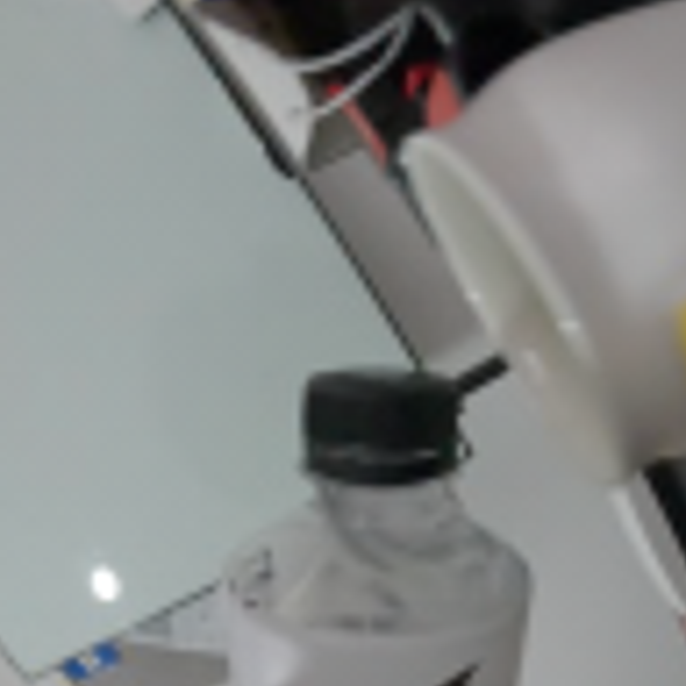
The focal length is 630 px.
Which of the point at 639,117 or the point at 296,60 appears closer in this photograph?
the point at 639,117

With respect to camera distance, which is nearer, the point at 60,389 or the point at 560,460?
the point at 60,389

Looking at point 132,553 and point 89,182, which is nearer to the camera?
point 89,182

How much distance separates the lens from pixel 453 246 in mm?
160

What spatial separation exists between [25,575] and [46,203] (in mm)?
585

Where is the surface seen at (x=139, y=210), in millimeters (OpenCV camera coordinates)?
(-256, -178, 759)

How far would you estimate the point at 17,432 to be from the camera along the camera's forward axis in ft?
2.751

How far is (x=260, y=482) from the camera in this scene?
30.92 inches

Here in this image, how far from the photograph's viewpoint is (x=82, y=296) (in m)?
0.789

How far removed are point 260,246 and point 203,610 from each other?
85.8cm

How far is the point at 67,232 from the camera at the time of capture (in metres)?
0.779

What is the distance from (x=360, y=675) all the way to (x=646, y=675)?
151.2 centimetres

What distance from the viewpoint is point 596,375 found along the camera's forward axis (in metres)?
0.093

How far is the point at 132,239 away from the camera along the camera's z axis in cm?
76.7

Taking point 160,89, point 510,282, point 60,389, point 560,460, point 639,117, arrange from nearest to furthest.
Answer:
point 639,117
point 510,282
point 160,89
point 60,389
point 560,460

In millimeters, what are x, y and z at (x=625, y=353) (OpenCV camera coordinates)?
(43, 0, 90)

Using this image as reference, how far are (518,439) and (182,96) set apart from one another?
86.3 cm

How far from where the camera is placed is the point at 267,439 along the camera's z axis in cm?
77.6

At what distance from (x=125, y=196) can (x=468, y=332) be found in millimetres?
675

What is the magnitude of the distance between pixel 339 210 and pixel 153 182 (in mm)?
470

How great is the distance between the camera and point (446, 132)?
111 mm

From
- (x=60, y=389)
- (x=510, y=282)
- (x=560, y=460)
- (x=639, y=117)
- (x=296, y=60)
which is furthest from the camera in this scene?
(x=560, y=460)

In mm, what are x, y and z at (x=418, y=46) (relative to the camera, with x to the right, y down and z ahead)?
(36, -158, 299)
